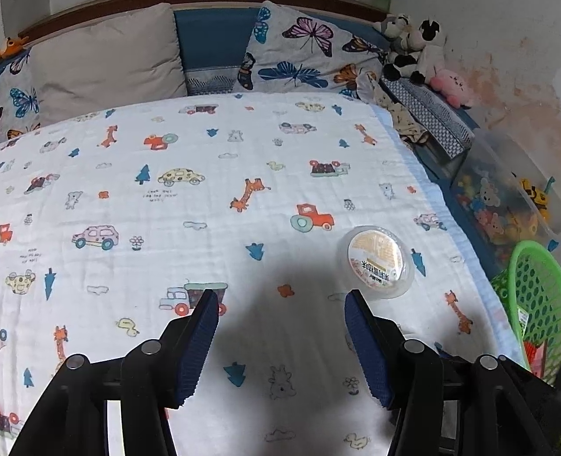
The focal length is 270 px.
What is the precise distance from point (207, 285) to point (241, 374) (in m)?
0.078

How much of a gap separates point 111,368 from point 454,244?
1.133 ft

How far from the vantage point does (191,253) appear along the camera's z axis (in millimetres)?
232

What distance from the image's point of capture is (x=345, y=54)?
0.928m

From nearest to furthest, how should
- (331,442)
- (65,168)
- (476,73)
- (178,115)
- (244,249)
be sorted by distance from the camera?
(331,442) < (244,249) < (65,168) < (178,115) < (476,73)

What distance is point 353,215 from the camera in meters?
0.286

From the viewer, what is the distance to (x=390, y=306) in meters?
0.229

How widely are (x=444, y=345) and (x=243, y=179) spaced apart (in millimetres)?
272

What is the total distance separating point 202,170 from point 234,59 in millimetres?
890

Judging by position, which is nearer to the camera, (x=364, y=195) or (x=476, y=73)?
(x=364, y=195)

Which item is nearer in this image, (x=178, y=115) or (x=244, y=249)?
(x=244, y=249)

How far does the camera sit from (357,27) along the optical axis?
38.16 inches

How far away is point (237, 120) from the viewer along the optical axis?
0.362m

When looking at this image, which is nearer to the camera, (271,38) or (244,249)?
(244,249)

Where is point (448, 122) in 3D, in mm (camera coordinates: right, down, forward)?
(647, -405, 843)

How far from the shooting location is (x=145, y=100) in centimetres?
79.0

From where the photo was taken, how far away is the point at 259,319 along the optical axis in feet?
0.678

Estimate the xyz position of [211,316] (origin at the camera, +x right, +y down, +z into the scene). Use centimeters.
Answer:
(-2.8, 3.7, 10.5)

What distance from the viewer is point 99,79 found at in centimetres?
68.0

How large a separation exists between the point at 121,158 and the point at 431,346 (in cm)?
39.7

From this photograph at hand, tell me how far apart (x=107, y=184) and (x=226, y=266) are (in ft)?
0.573

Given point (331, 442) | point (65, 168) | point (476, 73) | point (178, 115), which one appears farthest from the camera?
point (476, 73)

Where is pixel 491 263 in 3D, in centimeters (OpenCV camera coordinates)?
(66.5, 11.5, 66.4)
